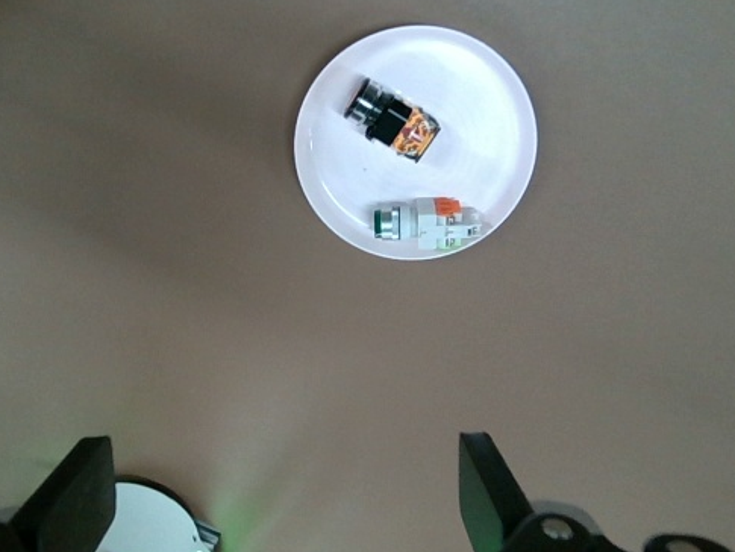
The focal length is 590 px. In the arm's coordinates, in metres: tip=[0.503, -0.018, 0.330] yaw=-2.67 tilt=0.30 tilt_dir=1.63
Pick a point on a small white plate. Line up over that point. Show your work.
Small white plate: at (481, 156)
Going straight down, the gripper lands at: (356, 150)
Gap right in the image: about 0.098 m
Gap up in the image: about -0.003 m
Image right, in the arm's axes = (cos(yaw), sin(yaw)) = (cos(-2.67), sin(-2.67)) = (-0.891, -0.454)
Image up, in the arm's axes = (-sin(yaw), cos(yaw)) = (0.454, -0.891)
Move = gap right * image right + gap up * image up = 0.098 * (-0.891, -0.454) + (-0.003) * (0.454, -0.891) = (-0.089, -0.042) m
Target = tip + move = (0.503, -0.018) + (-0.089, -0.042) = (0.414, -0.060) m
Length of the move = sqrt((-0.089)^2 + (-0.042)^2) = 0.098 m
Lined up to begin with (within 0.02 m)? 0.098 >= 0.02, so no
